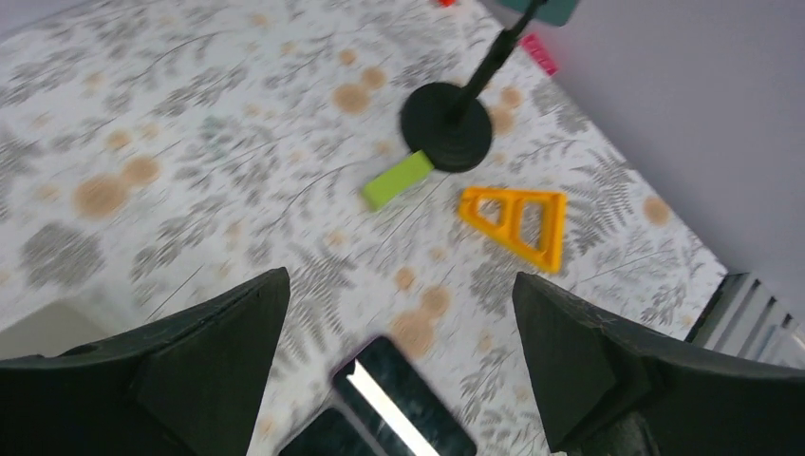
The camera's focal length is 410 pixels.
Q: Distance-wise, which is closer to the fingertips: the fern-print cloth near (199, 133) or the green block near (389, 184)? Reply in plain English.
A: Pretty sure it's the green block.
